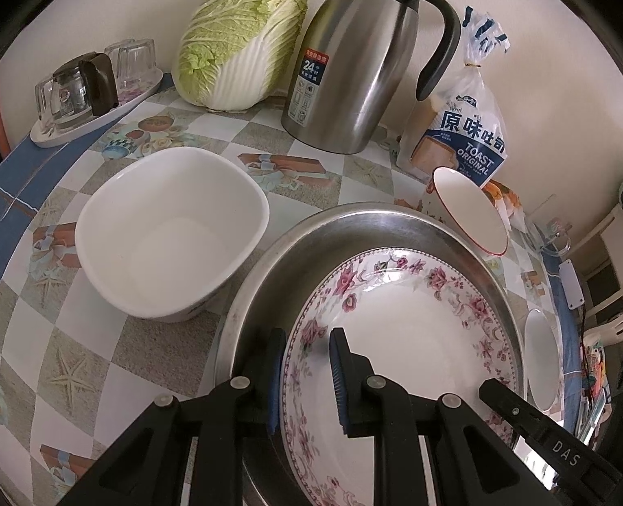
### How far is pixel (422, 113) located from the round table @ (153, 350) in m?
About 0.368 metres.

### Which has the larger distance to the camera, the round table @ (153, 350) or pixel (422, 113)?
Looks like pixel (422, 113).

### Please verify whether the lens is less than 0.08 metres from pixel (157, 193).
no

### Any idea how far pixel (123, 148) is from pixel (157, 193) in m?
Roughly 0.146 metres in a straight line.

